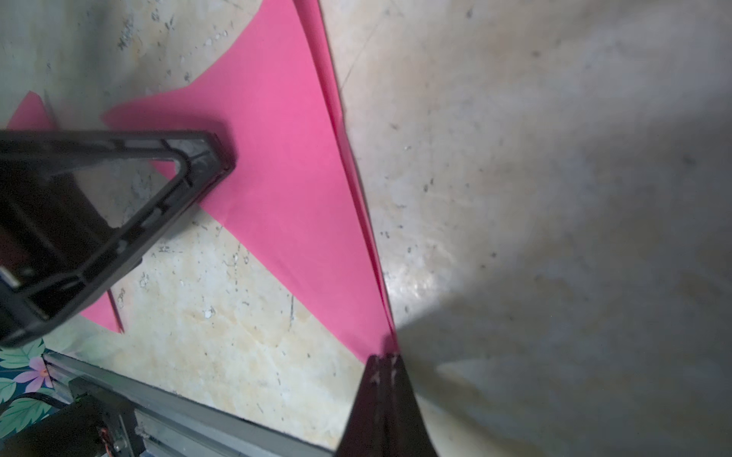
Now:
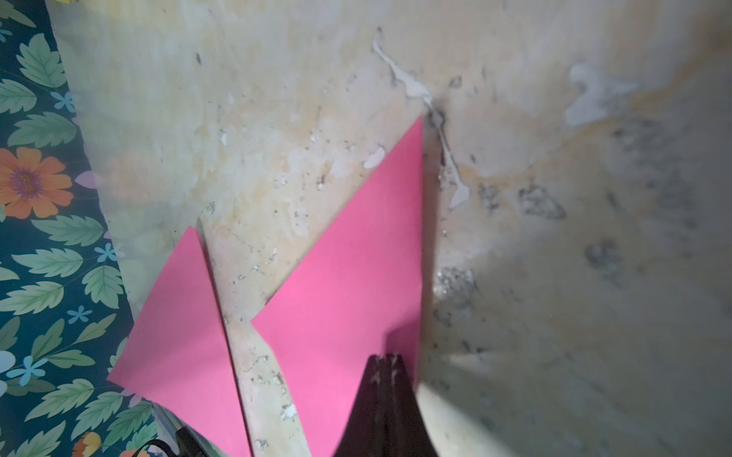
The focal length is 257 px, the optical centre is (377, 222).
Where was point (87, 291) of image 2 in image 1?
out of view
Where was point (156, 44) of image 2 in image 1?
out of view
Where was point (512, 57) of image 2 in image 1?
out of view
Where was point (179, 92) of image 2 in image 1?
out of view
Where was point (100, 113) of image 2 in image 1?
out of view
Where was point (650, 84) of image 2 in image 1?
out of view
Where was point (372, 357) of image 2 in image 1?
on the gripper
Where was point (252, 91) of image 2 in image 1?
out of view
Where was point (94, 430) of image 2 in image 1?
out of view
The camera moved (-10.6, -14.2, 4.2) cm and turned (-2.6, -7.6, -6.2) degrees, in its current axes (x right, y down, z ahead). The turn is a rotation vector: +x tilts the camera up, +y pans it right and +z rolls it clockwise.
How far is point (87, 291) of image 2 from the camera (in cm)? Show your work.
Same point in image 1: out of view, so can't triangulate
Estimated depth ≈ 46.0 cm
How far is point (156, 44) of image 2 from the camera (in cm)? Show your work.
Same point in image 1: out of view, so can't triangulate
Estimated depth ≈ 19.2 cm
